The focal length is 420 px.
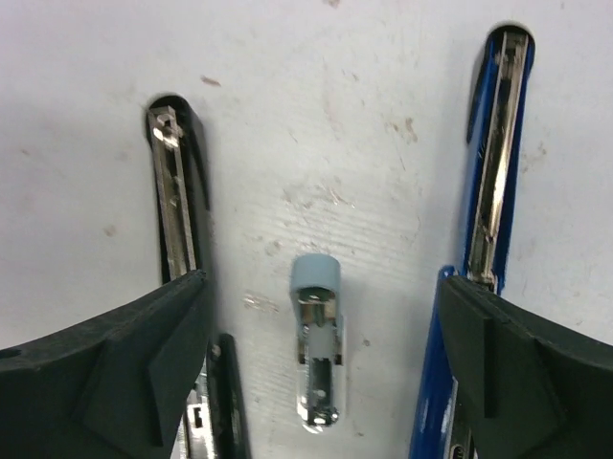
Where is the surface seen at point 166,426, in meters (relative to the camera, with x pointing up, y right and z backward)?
(-0.052, -0.037, -0.112)

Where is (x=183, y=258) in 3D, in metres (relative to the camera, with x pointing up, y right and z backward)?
(-0.015, -0.065, -0.225)

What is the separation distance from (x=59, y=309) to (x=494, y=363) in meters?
0.249

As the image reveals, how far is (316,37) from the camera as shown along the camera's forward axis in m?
0.260

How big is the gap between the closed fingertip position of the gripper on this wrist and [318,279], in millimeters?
22

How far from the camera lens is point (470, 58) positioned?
0.248 meters

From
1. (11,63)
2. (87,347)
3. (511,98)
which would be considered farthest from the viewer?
(11,63)

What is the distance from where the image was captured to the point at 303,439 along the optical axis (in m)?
0.232

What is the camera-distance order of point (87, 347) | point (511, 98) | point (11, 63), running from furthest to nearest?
point (11, 63), point (511, 98), point (87, 347)

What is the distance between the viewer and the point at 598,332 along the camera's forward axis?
0.222 m

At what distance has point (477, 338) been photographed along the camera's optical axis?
10.9 centimetres

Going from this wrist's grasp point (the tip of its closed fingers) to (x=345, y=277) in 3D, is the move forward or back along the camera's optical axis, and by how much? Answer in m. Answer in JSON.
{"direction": "forward", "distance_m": 0.091}

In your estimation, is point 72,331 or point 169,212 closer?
point 72,331

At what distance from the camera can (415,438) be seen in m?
0.223

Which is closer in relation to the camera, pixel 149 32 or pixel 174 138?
pixel 174 138

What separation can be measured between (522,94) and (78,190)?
266 mm

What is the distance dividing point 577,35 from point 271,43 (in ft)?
0.622

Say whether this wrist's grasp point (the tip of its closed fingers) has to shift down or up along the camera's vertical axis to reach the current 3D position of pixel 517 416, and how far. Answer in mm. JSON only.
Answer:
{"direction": "down", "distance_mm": 22}

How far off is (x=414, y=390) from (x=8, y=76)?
12.61 inches

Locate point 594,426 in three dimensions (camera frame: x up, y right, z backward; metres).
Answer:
(-0.030, 0.044, -0.061)

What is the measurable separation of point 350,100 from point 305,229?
0.274 feet

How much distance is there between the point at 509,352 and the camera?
0.295 ft

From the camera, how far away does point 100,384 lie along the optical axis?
0.263ft

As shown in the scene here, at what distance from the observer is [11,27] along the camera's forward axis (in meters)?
0.283

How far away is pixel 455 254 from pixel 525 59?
0.371ft

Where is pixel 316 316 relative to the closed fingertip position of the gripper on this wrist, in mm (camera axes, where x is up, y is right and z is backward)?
(-23, -2, -50)

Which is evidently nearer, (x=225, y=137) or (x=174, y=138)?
(x=174, y=138)
